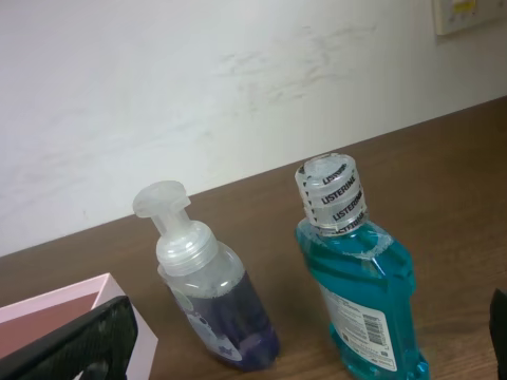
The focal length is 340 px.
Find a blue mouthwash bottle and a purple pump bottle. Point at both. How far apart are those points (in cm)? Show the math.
Blue mouthwash bottle: at (360, 285), depth ≈ 17.4 cm
Purple pump bottle: at (212, 290), depth ≈ 23.4 cm
Gap in the image plane ≈ 9.2 cm
Depth gap = 23.4 − 17.4 = 6.0 cm
Distance = √(gap in the image plane² + depth gap²) = √(9.2² + 6.0²) = 11.0 cm
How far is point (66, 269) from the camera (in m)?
0.52
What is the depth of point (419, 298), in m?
0.30
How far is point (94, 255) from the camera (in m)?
0.53
